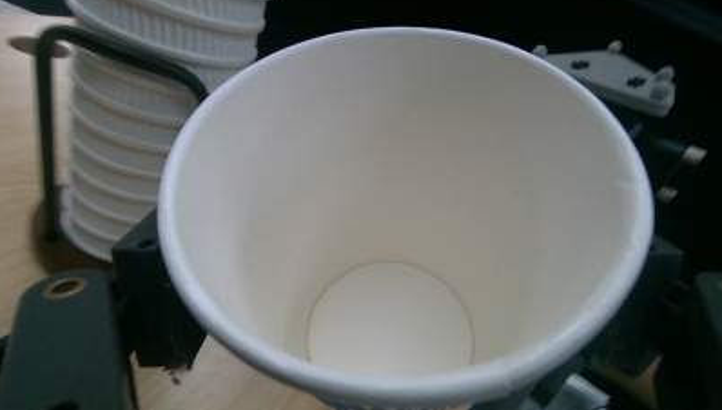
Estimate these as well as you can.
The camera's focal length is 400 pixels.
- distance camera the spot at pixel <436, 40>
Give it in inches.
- 3.5 inches
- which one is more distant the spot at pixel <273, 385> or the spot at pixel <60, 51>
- The spot at pixel <60, 51>
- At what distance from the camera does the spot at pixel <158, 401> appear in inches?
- 6.8 inches
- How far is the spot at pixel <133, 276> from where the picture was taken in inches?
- 2.7 inches
